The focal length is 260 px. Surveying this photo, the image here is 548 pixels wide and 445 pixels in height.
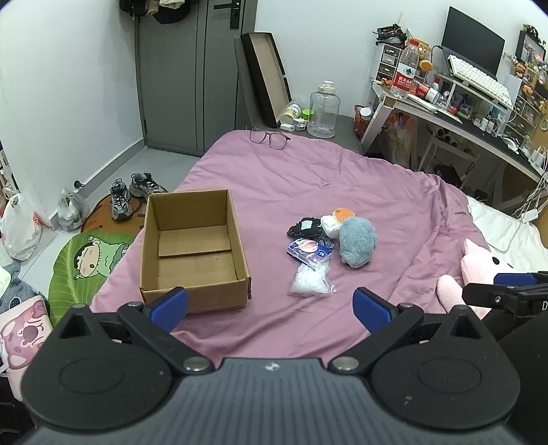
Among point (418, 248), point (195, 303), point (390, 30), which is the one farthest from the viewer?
point (390, 30)

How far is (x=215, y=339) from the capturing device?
0.355 meters

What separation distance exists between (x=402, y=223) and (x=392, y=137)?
65.7cm

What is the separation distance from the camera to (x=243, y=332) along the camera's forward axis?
1.217 ft

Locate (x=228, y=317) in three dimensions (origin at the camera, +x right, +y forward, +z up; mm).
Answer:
(-69, 389, -143)

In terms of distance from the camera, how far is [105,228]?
3.456 ft

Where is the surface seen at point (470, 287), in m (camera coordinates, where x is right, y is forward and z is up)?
(0.162, 0.156, -0.048)

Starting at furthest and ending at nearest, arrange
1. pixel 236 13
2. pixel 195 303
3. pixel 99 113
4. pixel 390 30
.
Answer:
pixel 99 113 → pixel 236 13 → pixel 390 30 → pixel 195 303

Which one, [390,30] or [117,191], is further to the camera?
[117,191]

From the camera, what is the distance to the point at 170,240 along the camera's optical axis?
0.473 m

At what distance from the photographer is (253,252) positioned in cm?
48.8

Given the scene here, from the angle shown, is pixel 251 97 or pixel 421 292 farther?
pixel 251 97

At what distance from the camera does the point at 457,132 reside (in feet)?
2.203

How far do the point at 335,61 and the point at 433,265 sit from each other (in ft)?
3.395

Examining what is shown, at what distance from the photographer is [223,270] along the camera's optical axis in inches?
17.68

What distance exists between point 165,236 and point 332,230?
0.325 meters

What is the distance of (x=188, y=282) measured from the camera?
0.423 m

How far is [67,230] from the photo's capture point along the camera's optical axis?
997 millimetres

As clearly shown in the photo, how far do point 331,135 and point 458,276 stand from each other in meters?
0.712

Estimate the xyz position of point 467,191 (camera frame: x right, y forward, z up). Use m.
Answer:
(1.040, 1.050, 0.195)

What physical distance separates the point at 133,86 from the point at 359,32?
4.469ft

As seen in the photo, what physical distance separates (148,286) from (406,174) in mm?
781
